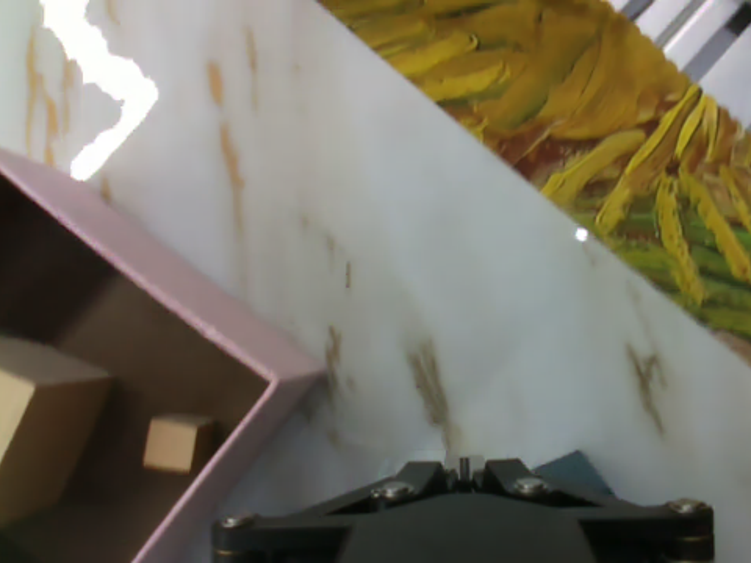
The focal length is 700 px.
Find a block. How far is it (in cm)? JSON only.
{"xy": [38, 390], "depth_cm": 25.4}
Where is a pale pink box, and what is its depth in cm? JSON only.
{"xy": [208, 310], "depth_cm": 26.4}
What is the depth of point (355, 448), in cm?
31.0
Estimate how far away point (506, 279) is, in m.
0.315
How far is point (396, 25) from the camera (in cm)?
31.9
